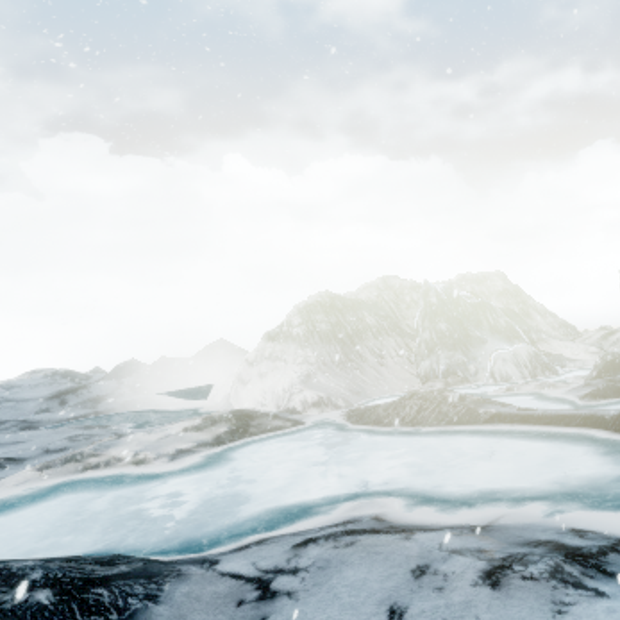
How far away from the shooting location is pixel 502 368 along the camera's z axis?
24016 mm

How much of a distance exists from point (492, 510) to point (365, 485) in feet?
13.0

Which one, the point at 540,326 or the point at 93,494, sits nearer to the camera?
the point at 93,494

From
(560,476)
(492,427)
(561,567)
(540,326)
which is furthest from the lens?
(540,326)

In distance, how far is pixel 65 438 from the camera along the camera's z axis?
78.9ft

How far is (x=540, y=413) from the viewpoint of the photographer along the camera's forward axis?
1502 cm

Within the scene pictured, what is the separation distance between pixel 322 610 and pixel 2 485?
1396cm

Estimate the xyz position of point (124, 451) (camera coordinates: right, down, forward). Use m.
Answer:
(-5.28, 4.11, 18.88)

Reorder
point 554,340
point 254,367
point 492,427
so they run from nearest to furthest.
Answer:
1. point 492,427
2. point 254,367
3. point 554,340

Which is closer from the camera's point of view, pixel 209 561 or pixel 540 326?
pixel 209 561

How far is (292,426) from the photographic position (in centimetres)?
2030

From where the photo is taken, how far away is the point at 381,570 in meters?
6.89

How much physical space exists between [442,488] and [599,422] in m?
4.64

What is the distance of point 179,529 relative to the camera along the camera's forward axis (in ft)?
39.1

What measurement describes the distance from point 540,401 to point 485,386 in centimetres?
556

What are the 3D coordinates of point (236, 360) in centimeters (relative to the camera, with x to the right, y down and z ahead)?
(-642, 462, 5779)

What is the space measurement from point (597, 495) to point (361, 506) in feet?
13.1

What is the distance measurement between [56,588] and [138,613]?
916 mm

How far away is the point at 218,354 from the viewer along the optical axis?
59086mm

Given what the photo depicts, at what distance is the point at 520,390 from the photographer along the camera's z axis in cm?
2054

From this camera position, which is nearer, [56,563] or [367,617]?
[367,617]

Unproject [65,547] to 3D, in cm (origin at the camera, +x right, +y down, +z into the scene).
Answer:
(-434, 432, 1212)

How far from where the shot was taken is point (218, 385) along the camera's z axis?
33.5m
